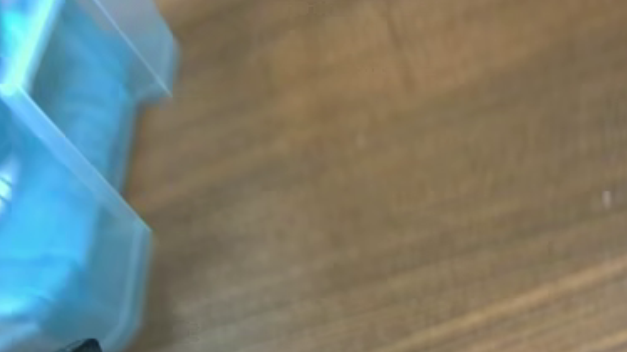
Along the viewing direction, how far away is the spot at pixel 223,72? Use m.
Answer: 0.36
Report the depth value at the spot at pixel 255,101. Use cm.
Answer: 33
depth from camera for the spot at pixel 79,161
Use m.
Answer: 0.26
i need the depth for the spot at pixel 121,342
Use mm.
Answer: 262
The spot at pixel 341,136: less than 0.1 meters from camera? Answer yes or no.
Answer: No
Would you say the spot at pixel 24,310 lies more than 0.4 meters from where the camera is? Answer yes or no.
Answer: No
